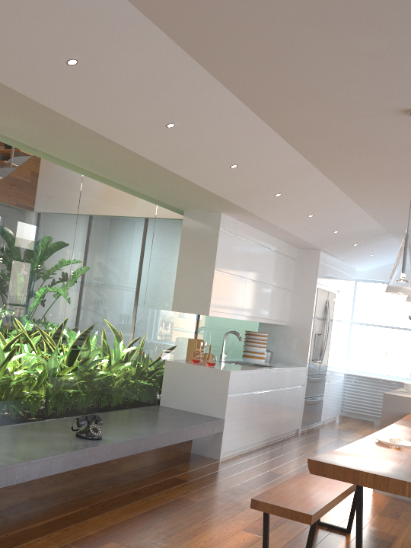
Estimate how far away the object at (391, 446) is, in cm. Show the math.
Edge pixels: (376, 444), (402, 448)
Physical size ≈ 14.8 cm
Size in pixels = √((402 − 376)² + (448 − 444)²) = 26 px
Focal length ≈ 670 px
Distance from the camera = focal length × physical size / size in pixels = 670 × 14.8 / 26 = 381.4 cm
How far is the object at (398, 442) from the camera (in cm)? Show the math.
Edge pixels: (388, 441), (408, 445)
Physical size ≈ 11.5 cm
Size in pixels = √((408 − 388)² + (445 − 441)²) = 20 px
Distance from the camera = focal length × physical size / size in pixels = 670 × 11.5 / 20 = 385.2 cm
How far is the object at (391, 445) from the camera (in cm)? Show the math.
Edge pixels: (375, 442), (402, 448)
Physical size ≈ 15.4 cm
Size in pixels = √((402 − 375)² + (448 − 442)²) = 28 px
Distance from the camera = focal length × physical size / size in pixels = 670 × 15.4 / 28 = 368.5 cm
